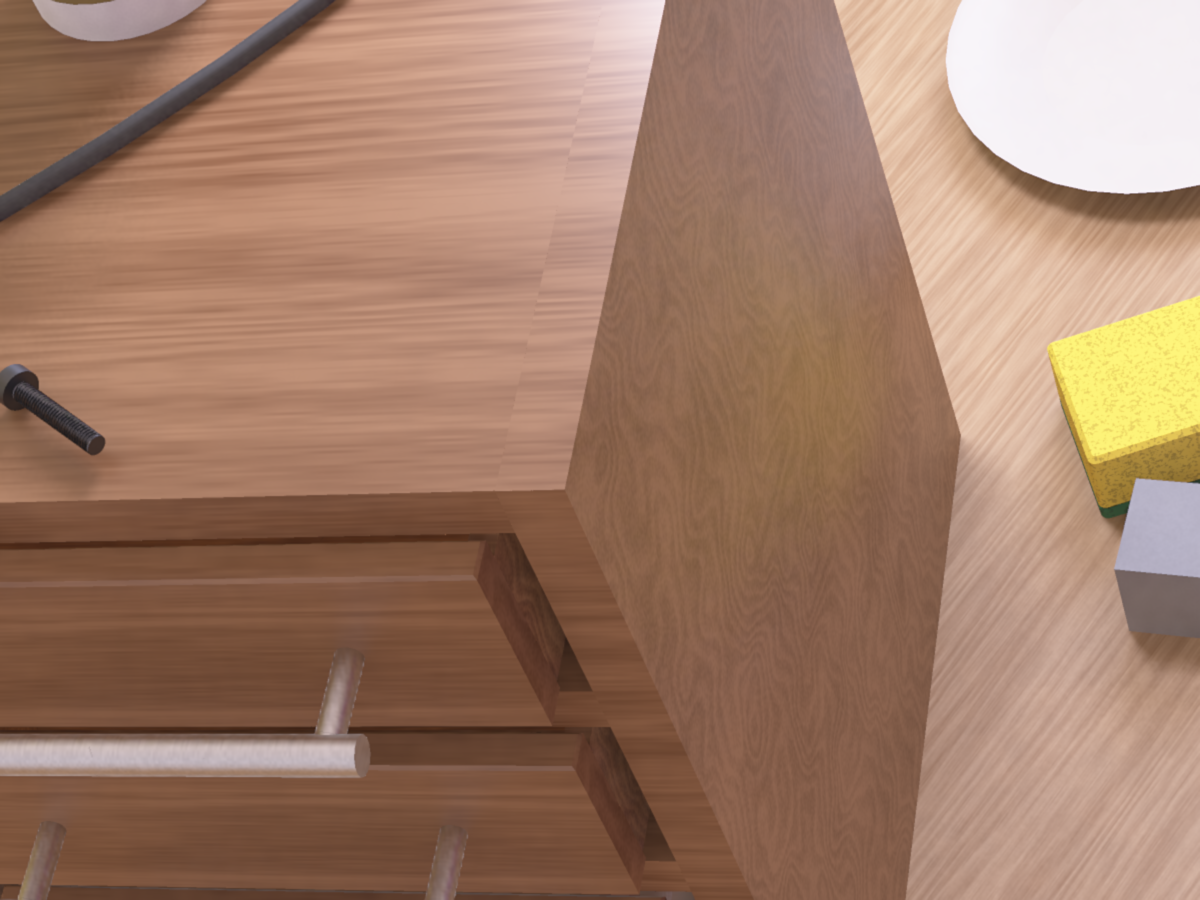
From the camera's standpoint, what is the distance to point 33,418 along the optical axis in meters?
0.825

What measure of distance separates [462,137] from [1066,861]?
1.297 feet

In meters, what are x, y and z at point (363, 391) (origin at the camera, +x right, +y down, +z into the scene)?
(-0.060, -0.015, 0.800)

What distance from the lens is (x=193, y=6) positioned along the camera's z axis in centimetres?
90.5

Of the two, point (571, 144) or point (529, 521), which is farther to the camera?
point (571, 144)

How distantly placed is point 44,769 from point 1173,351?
515 mm

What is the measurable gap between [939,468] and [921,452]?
1.26 inches

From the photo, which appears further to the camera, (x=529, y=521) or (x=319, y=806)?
(x=319, y=806)

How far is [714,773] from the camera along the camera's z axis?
88.2cm

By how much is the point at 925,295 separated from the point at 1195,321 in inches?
5.11

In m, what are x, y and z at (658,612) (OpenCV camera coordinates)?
(0.015, 0.043, 0.835)

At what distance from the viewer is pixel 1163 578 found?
1118mm

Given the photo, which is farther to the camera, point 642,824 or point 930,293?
point 930,293

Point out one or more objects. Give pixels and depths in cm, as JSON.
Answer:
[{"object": "bolt", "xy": [45, 408], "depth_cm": 81.5}]

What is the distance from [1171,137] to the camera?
1.283m

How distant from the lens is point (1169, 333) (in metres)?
1.181

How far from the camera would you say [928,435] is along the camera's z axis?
3.832 ft

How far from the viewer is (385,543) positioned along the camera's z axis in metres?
0.795
